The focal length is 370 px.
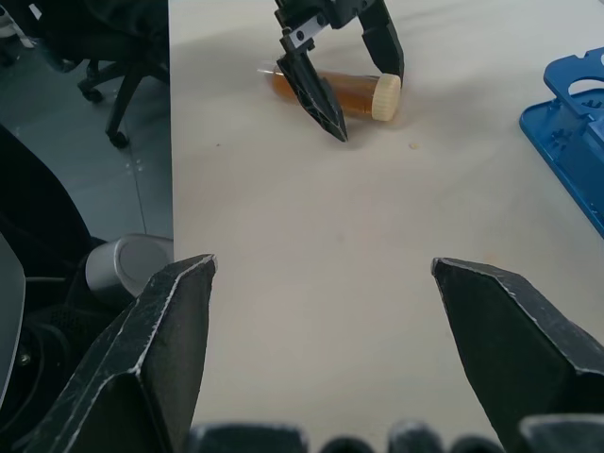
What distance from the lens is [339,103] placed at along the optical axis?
10.49 inches

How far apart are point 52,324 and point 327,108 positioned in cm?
28.4

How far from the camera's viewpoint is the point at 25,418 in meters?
0.256

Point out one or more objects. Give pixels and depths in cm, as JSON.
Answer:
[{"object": "amber tube", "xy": [363, 94], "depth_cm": 27.0}]

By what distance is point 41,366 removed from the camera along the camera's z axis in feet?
0.900

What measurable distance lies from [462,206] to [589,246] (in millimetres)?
77

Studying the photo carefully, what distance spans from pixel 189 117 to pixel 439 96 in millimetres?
211

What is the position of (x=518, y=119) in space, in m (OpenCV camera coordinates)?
(0.169, -0.082, 0.281)

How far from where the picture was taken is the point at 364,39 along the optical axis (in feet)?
0.936

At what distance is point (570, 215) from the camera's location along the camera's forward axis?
23.8cm

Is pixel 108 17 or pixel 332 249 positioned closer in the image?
pixel 332 249

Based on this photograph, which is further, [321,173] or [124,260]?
[124,260]

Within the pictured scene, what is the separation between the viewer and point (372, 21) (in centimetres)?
27.4

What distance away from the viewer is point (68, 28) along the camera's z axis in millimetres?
905

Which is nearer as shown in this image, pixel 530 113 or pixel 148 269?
pixel 530 113

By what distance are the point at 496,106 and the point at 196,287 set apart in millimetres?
294

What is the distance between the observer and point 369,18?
274mm

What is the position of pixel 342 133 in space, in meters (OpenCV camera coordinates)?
(0.033, -0.068, 0.272)
